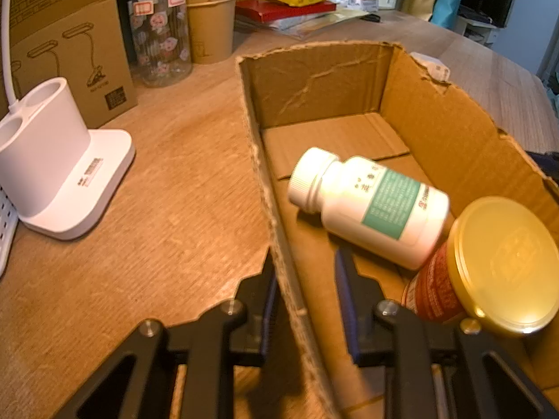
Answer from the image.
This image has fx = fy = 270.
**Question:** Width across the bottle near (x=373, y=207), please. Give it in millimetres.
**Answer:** That'd be about 39 millimeters.

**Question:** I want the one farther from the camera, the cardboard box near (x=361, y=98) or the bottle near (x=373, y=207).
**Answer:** the cardboard box

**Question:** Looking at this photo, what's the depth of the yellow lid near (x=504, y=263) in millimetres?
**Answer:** Around 73 millimeters.

